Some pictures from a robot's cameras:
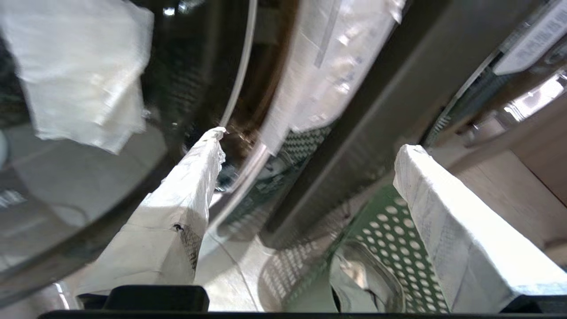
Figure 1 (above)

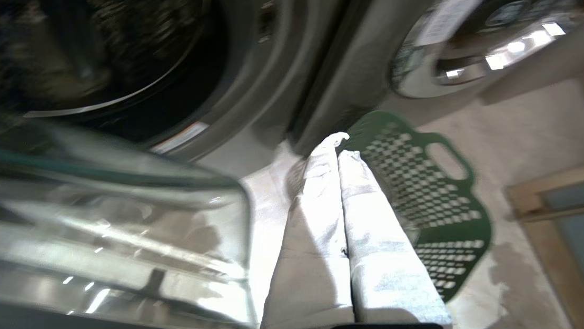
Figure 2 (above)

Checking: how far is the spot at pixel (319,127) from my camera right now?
70.6 cm.
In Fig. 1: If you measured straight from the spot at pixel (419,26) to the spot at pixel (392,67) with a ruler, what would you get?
3.3 cm.
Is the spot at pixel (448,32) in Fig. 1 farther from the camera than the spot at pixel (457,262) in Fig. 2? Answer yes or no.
No.
